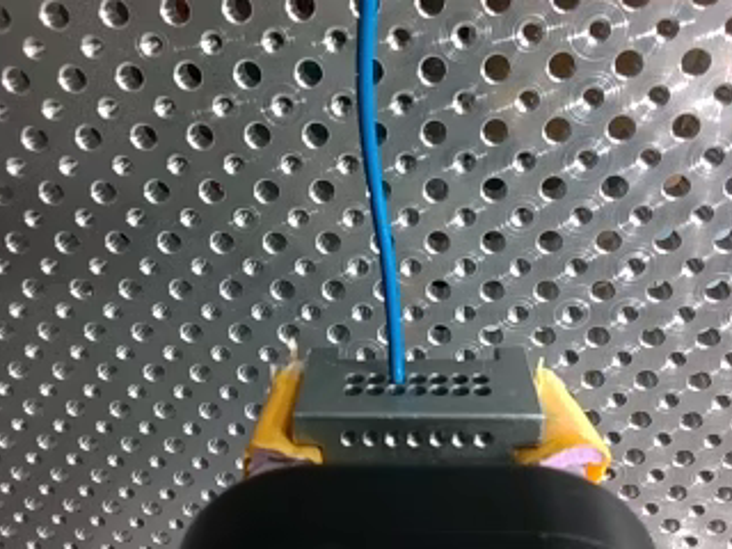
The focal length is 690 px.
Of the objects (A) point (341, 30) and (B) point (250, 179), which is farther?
(B) point (250, 179)

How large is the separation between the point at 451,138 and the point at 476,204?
0.025m

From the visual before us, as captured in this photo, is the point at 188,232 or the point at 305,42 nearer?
the point at 305,42

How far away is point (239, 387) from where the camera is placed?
0.960ft

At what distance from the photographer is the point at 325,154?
0.781 ft

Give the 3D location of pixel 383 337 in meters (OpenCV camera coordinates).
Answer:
(0.007, 0.025, 0.270)

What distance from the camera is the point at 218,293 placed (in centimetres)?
27.1

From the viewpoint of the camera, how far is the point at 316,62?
226 millimetres

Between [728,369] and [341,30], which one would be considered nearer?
[341,30]

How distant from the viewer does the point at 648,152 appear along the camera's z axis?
0.225m

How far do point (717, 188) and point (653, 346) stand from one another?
0.213ft

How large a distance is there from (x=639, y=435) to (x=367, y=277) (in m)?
0.131

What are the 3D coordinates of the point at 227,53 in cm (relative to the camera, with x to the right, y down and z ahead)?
(-4.4, -7.1, 22.7)

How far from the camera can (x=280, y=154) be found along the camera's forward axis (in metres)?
0.240

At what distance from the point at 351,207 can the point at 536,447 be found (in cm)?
15.3

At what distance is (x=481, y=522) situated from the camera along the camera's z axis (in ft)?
0.240

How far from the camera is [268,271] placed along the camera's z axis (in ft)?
0.863

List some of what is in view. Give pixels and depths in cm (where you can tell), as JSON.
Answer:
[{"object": "connector", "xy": [419, 396], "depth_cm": 11.0}, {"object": "table", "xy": [662, 229], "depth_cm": 23.5}, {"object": "cable", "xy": [378, 207]}]
